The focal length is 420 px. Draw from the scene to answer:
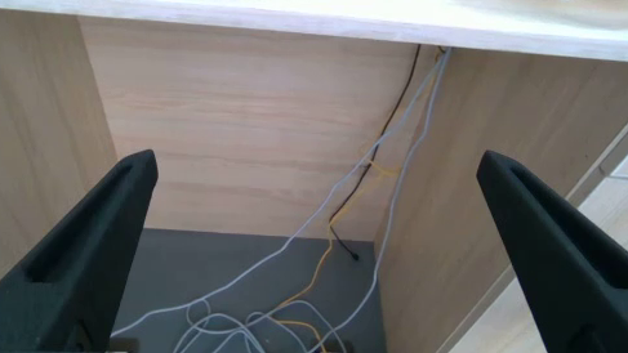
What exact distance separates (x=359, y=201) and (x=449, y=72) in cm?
47.1

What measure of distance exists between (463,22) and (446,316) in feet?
2.081

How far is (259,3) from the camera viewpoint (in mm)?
303

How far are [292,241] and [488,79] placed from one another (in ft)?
2.587

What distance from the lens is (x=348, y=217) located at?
4.149 feet

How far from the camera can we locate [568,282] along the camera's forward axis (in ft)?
0.312

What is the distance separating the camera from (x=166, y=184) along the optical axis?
1180mm

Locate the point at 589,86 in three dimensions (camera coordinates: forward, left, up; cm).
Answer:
(49.4, -30.7, 10.0)

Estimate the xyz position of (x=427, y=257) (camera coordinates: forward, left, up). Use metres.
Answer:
(0.920, -0.239, -0.171)

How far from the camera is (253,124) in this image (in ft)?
3.362

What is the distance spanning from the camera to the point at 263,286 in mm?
1223

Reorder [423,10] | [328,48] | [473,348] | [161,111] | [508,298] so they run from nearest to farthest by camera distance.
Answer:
[423,10] → [508,298] → [473,348] → [328,48] → [161,111]

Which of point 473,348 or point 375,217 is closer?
point 473,348

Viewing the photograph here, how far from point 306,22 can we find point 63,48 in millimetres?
682

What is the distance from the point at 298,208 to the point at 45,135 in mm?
690

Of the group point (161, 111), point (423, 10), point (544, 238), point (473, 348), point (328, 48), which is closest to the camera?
point (544, 238)

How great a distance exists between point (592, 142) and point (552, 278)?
1.501 ft

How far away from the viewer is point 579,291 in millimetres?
91

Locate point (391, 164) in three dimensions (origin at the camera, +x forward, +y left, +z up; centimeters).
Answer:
(110.7, -19.6, 3.0)

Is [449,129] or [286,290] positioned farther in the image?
[286,290]

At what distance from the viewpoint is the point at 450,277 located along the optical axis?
0.803 metres

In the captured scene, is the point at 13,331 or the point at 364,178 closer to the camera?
the point at 13,331

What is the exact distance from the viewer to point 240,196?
1211 mm
